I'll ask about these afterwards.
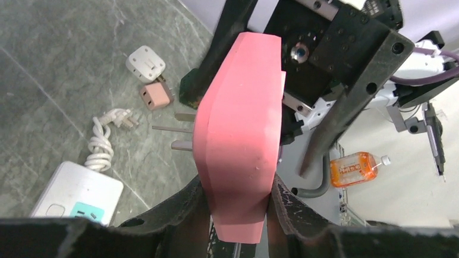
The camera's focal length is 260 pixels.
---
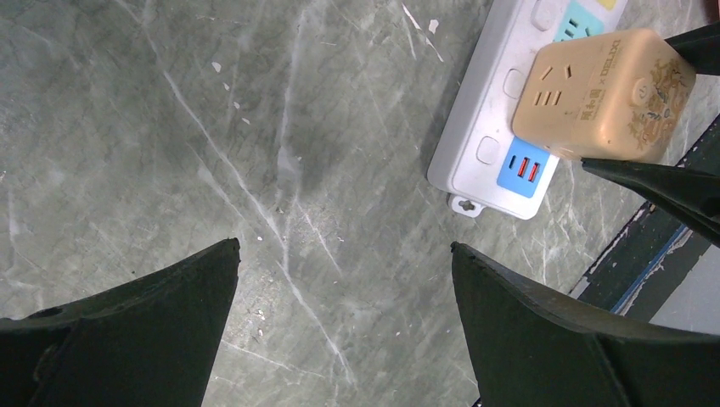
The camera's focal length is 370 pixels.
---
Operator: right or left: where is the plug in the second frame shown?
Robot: right
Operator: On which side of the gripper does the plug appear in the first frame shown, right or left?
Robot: left
